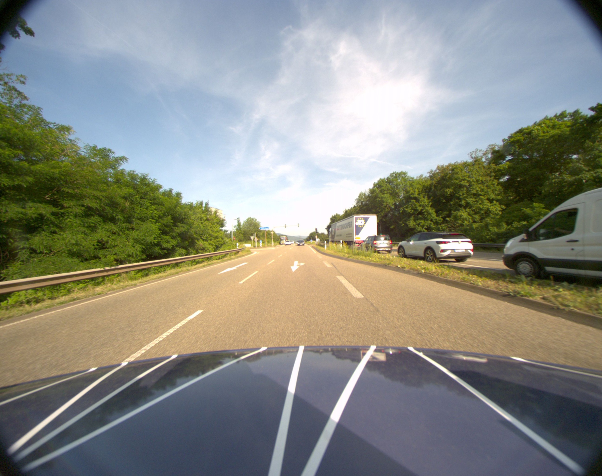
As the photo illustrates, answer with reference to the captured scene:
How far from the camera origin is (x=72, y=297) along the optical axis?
6.63 metres

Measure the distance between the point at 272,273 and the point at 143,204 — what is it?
935 centimetres

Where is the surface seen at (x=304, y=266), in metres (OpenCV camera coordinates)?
(0.12, 1.58, 13.09)

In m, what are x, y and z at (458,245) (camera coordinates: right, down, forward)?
(7.40, 0.23, 10.00)

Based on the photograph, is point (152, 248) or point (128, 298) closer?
point (128, 298)

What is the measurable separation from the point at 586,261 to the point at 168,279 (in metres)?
13.8

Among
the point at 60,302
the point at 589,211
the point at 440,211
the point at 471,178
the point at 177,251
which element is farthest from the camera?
the point at 440,211

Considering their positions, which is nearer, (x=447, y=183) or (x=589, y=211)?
(x=589, y=211)

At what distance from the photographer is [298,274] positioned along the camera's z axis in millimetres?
9675

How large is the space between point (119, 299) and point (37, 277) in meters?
5.57

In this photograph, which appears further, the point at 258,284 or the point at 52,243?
the point at 52,243

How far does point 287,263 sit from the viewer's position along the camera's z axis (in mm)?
14673

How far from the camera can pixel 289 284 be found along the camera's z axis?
25.6 feet

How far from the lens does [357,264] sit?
12557 millimetres

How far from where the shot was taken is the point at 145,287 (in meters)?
8.21

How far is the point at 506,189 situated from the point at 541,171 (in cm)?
440

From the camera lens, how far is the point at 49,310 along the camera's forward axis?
5454mm

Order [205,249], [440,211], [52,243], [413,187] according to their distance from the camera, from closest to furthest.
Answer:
[52,243] → [205,249] → [440,211] → [413,187]

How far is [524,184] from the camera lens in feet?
107

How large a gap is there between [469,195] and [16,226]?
50.2m

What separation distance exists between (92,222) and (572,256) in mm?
19069

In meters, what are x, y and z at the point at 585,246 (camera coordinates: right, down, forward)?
(6.55, 0.13, 4.89)

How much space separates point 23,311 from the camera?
219 inches
